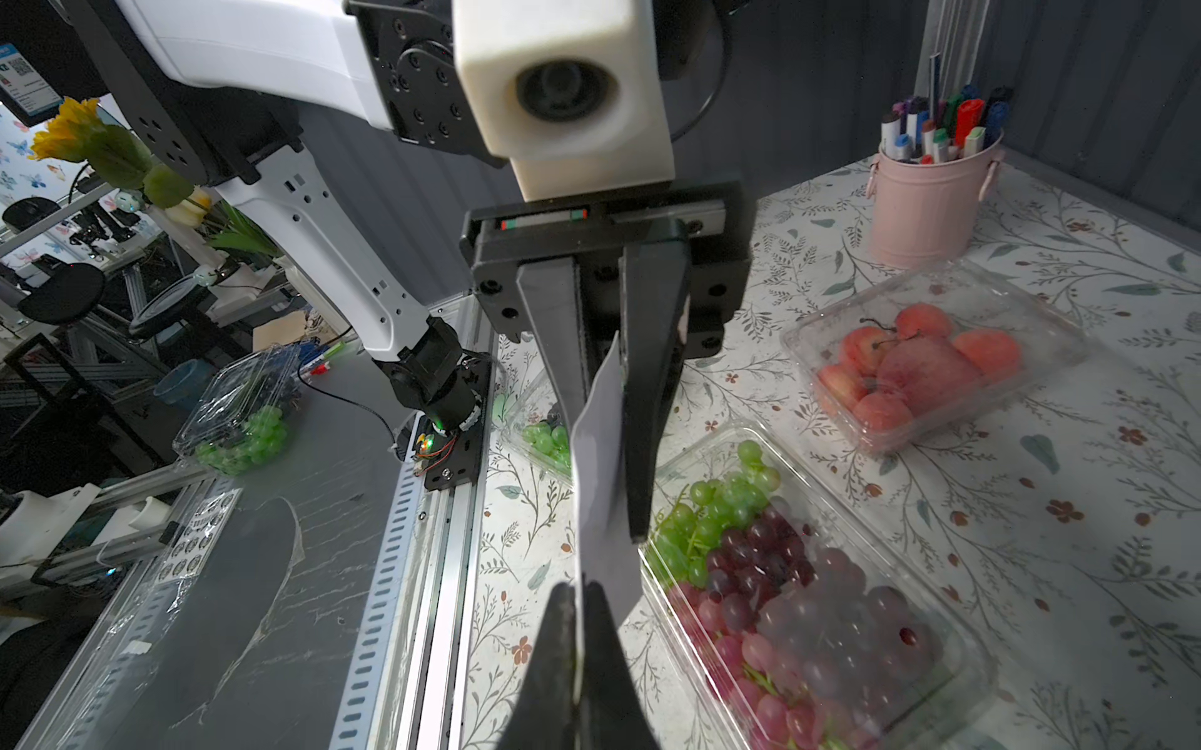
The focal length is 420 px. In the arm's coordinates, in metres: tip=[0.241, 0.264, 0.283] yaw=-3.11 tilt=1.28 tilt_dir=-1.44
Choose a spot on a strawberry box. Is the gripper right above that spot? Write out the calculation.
Strawberry box: at (928, 370)
Going straight down, the gripper lands: below the image
Gap right in the image: about 0.212 m
Gap up in the image: about 0.200 m
Image right, in the arm's axes = (cos(yaw), sin(yaw)) = (cos(-3.11), sin(-3.11)) = (-1.000, -0.032)
Image up, in the arm's axes = (-sin(yaw), cos(yaw)) = (0.032, -1.000)
Move = gap right * image right + gap up * image up = 0.212 * (-1.000, -0.032) + 0.200 * (0.032, -1.000) = (-0.206, -0.207) m
New position = tip + move = (0.241, 0.264) + (-0.206, -0.207) = (0.035, 0.057) m
Distance to move = sqrt((-0.206)^2 + (-0.207)^2) = 0.292 m
Lined up (within 0.02 m)? 0.292 >= 0.02, so no
